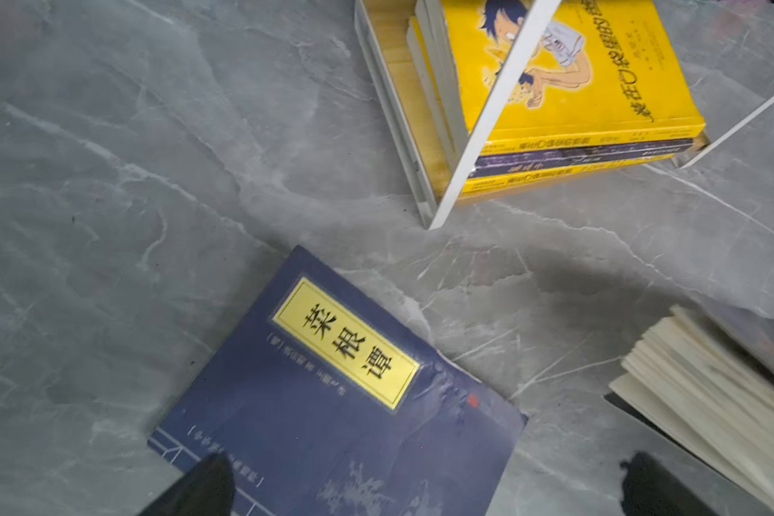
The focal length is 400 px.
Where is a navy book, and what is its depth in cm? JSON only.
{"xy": [368, 442], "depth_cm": 24.0}
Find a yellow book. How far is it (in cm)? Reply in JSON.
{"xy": [603, 89], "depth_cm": 30.6}
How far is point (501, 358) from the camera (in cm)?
29.0
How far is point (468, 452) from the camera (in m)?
0.250
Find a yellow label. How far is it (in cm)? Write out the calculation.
Position in the image: (316, 320)
Endpoints: (287, 298), (407, 388)
Span in the image = sqrt((407 - 287)**2 + (388 - 298)**2) = 150 px
Actual span ~ 9.2 cm
Distance from the camera = focal length * actual span / span in the image = 400 * 9.2 / 150 = 24.5 cm
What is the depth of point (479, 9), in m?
0.287
